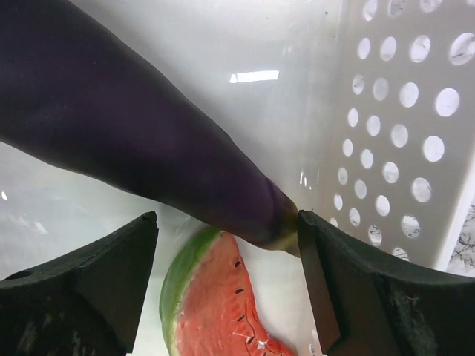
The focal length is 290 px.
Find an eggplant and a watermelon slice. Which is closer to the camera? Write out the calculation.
Eggplant: at (87, 107), depth ~ 9.3 cm
Watermelon slice: at (208, 313), depth ~ 16.5 cm
Comparison: 9.3 < 16.5
Closer to the camera: eggplant
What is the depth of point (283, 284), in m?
0.198
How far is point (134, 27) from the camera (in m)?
0.124
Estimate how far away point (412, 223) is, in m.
0.106
